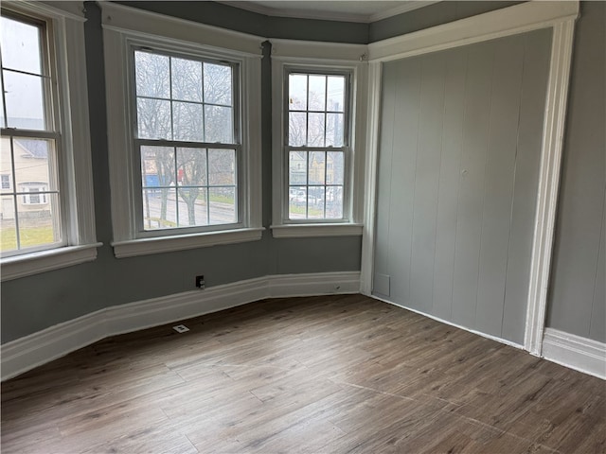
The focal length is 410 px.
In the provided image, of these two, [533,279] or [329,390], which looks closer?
[329,390]

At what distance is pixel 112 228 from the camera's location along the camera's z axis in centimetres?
305

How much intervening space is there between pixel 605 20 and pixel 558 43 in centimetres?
25

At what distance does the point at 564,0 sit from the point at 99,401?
12.0 ft

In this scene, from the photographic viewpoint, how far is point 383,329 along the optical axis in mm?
3303

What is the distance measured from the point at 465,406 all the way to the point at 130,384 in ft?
6.35

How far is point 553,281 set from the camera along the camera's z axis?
2.78 meters

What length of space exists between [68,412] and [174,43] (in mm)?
2610

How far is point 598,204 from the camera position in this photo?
2547 millimetres

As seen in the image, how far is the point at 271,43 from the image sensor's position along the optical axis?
3.65 meters

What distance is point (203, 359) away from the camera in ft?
9.06

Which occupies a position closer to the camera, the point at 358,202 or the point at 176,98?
the point at 176,98

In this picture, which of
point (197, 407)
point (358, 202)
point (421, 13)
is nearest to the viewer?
point (197, 407)

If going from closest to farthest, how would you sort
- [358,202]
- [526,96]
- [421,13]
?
[526,96]
[421,13]
[358,202]

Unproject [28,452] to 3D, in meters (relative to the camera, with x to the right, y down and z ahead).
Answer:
(-1.25, 1.03, 1.87)

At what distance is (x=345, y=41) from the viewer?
12.5 ft

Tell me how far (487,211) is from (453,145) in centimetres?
59

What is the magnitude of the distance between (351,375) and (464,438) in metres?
0.77

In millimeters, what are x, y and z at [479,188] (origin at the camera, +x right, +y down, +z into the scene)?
(1346, -292, 3139)

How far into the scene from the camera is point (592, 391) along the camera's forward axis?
2445 millimetres

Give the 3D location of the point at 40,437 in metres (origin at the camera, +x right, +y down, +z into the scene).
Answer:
(-1.26, 1.01, 1.98)

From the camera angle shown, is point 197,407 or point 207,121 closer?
point 197,407

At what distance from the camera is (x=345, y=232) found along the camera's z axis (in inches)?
160
